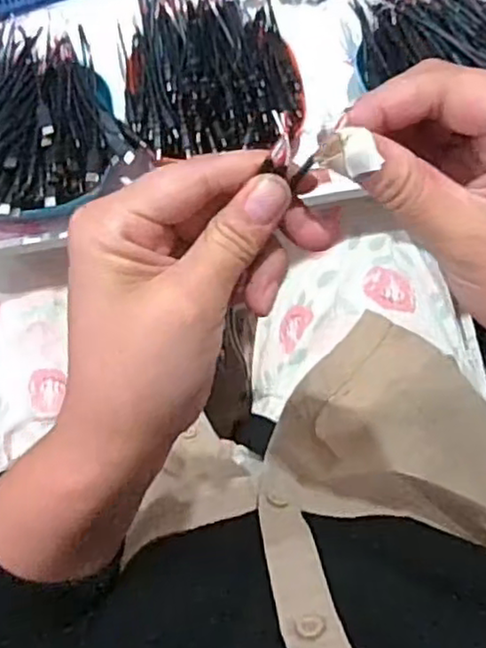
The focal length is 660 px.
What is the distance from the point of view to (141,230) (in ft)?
0.764

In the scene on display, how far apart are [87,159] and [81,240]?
0.783 ft

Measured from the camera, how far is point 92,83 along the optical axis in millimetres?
482

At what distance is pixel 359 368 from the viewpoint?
1.681 feet

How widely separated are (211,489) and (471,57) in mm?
358

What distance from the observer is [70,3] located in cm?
51.1

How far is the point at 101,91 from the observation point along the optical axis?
0.487m

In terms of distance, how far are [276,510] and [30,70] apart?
35.5cm

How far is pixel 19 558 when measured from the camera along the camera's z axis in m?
0.270

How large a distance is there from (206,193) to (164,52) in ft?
0.982

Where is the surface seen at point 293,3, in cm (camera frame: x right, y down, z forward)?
(4.7, -29.2, 56.4)

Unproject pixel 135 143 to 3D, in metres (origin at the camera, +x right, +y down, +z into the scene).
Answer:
(-0.078, -0.131, 0.462)

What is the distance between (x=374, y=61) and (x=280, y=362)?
0.261 metres

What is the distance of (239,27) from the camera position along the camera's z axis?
498mm

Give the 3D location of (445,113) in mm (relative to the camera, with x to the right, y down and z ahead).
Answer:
(68, -72, 217)

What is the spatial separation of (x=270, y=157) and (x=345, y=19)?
39.6cm

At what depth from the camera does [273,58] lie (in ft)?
1.640

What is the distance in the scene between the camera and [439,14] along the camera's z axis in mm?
494
